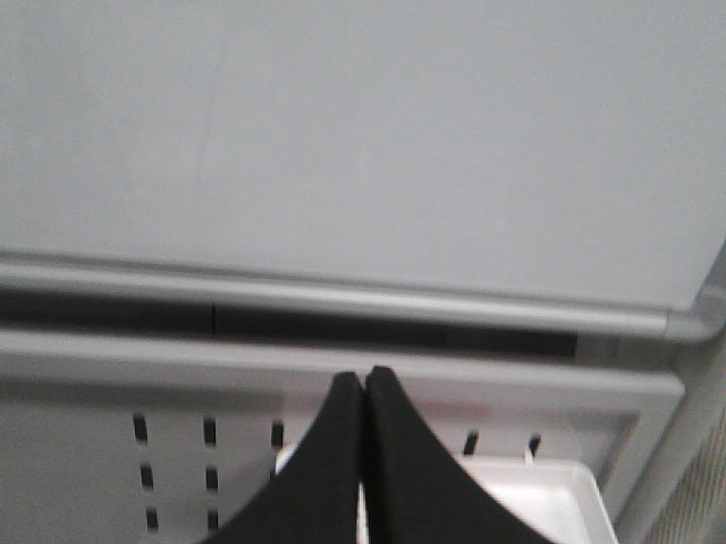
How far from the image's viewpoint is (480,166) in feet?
0.801

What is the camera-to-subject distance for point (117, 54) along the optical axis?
0.211 metres

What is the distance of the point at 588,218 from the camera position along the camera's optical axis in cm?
26.2

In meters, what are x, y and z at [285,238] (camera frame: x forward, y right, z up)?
(0.261, -0.039, 0.010)

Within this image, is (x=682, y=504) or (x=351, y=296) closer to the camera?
(x=351, y=296)

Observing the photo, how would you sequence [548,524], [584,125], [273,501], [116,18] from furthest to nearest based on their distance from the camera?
[548,524], [584,125], [116,18], [273,501]

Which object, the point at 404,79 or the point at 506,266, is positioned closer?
the point at 404,79

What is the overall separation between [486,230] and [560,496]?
0.209 metres

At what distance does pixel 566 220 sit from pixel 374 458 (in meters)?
0.203

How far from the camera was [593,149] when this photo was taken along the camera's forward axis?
0.243 meters

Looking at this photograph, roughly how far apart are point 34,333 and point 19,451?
10.0 cm

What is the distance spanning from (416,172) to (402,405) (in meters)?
0.162

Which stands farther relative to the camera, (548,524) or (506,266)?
(548,524)

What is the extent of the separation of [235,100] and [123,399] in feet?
0.638

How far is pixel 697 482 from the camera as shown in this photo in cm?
34.1

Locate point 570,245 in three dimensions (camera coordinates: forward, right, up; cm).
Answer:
(27.0, 9.8, 0.7)

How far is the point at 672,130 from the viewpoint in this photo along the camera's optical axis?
0.787ft

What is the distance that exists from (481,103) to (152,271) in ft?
0.558

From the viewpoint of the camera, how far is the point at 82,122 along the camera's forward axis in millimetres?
225

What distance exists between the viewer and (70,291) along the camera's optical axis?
0.267 metres

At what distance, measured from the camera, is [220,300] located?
275mm

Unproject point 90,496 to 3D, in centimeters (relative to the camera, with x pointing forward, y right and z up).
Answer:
(36.4, -18.0, -15.4)

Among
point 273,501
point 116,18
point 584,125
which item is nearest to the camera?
point 273,501
